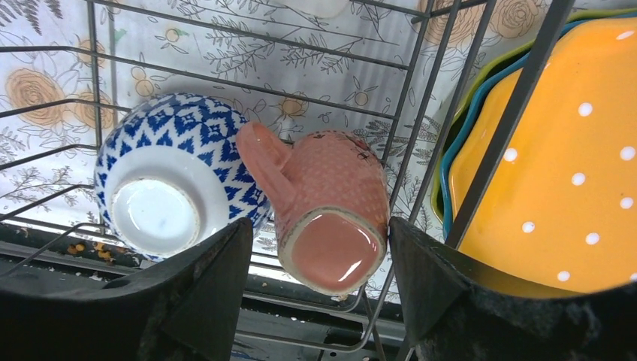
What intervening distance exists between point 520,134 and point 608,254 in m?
0.10

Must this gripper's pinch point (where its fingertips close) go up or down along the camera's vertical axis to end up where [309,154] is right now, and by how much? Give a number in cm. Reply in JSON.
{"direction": "up", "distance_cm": 3.4}

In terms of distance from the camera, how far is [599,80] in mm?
184

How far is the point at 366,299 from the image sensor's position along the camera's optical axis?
0.29m

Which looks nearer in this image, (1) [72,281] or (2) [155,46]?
(2) [155,46]

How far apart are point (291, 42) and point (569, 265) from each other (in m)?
0.23

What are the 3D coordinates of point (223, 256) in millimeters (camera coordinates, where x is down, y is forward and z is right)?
(24, 106, -32)

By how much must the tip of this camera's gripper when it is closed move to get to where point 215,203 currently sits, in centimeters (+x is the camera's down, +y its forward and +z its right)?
(-0.8, 2.7, -5.7)

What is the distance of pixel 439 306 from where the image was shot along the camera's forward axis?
8.5 cm

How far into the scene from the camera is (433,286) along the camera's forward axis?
0.09 meters

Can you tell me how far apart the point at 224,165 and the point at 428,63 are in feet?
0.48

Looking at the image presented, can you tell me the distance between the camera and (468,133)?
0.20 m

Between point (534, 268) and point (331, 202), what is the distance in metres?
0.17

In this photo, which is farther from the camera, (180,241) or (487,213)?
(487,213)

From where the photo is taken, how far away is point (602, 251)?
0.691 ft

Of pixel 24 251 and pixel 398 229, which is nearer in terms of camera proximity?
pixel 398 229

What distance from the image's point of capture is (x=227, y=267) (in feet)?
0.36

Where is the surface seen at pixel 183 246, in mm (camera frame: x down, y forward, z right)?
(35, 180, -77)

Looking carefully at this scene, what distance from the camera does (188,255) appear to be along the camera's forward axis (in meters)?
0.10

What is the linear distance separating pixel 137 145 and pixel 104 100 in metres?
0.09

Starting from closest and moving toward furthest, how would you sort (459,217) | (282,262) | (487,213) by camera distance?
(459,217), (282,262), (487,213)

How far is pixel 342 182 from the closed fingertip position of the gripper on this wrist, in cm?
2.2

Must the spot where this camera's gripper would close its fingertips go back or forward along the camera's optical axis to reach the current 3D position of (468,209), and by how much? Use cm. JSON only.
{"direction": "back", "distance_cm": 2.6}

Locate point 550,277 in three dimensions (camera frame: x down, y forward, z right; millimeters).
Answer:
(63, 219, 156)

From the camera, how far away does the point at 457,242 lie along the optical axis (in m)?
0.13

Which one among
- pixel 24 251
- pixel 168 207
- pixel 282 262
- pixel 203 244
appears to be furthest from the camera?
pixel 24 251
